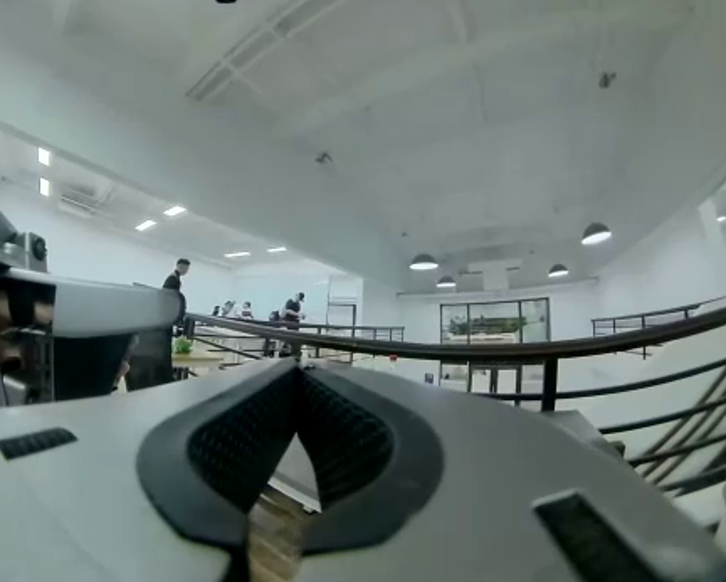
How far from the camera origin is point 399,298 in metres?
7.813

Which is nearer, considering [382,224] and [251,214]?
[251,214]

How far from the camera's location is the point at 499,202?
4871 millimetres

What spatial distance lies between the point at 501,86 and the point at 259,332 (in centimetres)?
362.4

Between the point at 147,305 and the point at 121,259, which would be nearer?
the point at 147,305

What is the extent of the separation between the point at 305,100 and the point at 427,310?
21.870 feet

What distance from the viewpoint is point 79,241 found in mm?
3896

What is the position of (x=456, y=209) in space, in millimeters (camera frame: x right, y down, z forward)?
(2022, -1634, 5216)

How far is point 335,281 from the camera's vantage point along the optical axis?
659.5cm

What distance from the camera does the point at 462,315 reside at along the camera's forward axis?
295.09 inches

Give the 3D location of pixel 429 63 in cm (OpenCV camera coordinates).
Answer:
(84.2, -227.3, 201.8)

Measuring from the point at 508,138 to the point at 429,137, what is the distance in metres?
1.195

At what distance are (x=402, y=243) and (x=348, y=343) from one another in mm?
5752

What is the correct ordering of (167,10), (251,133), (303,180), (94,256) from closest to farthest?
(167,10) → (251,133) → (303,180) → (94,256)

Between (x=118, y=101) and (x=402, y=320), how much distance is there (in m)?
7.833

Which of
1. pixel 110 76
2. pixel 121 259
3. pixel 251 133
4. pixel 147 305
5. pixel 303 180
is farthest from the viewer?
pixel 121 259

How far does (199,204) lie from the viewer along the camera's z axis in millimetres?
2367

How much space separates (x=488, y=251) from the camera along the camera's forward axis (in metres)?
7.153

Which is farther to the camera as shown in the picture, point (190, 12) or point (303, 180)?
point (303, 180)

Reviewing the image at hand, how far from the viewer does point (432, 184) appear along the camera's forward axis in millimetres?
4371

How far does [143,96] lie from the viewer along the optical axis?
143.9 centimetres

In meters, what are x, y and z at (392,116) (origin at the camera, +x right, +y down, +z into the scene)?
(0.482, -2.186, 2.824)

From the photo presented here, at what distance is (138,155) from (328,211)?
3141 millimetres
